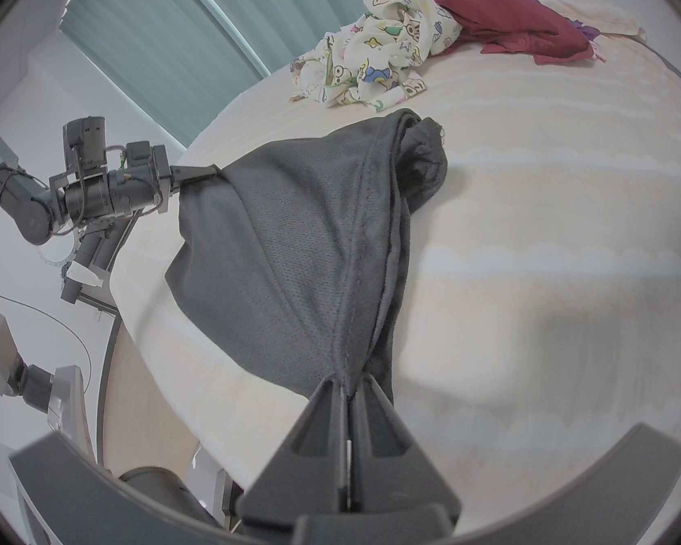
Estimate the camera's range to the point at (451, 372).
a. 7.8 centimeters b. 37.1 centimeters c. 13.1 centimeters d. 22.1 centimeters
a.
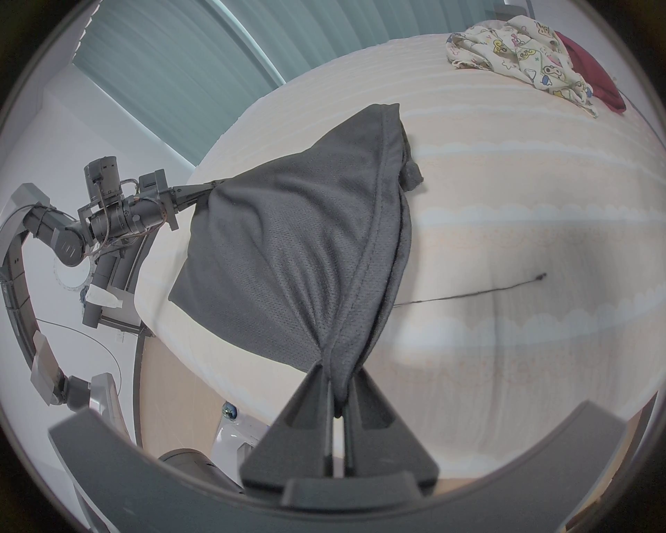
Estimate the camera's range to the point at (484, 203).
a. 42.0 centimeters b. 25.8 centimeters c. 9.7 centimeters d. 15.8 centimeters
c.
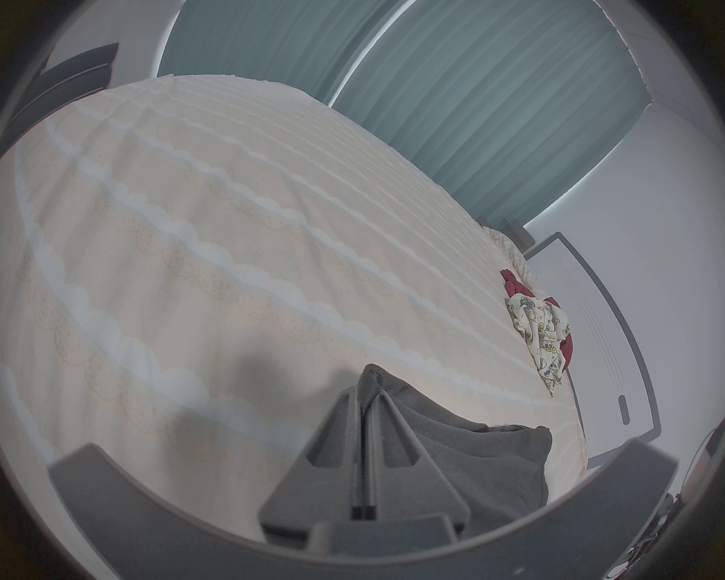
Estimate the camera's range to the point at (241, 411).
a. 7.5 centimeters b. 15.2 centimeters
a.
